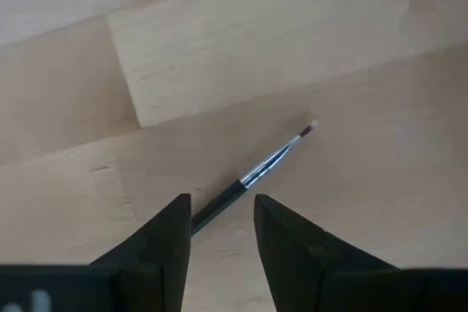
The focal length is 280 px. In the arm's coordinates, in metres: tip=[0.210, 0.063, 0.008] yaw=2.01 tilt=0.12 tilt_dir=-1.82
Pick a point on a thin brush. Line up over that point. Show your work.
Thin brush: at (257, 173)
Going straight down, the gripper lands at: (227, 194)
Gap right in the image ~ 0.013 m
Gap up in the image ~ 0.008 m
Image right, in the arm's axes = (cos(yaw), sin(yaw)) = (cos(2.01), sin(2.01)) = (-0.425, 0.905)
Image up, in the arm's axes = (-sin(yaw), cos(yaw)) = (-0.905, -0.425)
Move = gap right * image right + gap up * image up = 0.013 * (-0.425, 0.905) + 0.008 * (-0.905, -0.425) = (-0.013, 0.008) m
Target = tip + move = (0.210, 0.063) + (-0.013, 0.008) = (0.197, 0.071) m
Length of the move = sqrt((-0.013)**2 + 0.008**2) = 0.015 m
Already lined up (within 0.02 m)? 0.015 < 0.02, so yes
